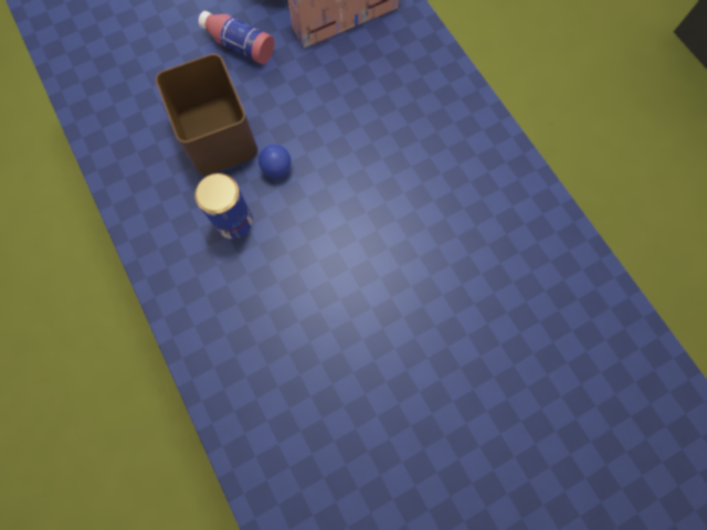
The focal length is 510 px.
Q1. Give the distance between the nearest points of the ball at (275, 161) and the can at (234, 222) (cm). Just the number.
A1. 6

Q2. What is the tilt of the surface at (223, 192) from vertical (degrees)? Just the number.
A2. 90

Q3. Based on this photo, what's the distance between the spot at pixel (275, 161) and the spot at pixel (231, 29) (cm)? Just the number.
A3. 29

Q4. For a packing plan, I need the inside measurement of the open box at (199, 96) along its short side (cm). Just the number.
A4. 11

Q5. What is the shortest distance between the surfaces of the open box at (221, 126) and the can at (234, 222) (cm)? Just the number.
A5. 7

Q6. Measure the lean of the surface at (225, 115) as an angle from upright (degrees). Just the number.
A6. 90

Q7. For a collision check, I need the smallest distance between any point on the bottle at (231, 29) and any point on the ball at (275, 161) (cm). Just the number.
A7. 18

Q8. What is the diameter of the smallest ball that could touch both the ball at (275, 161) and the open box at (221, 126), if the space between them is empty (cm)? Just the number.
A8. 2

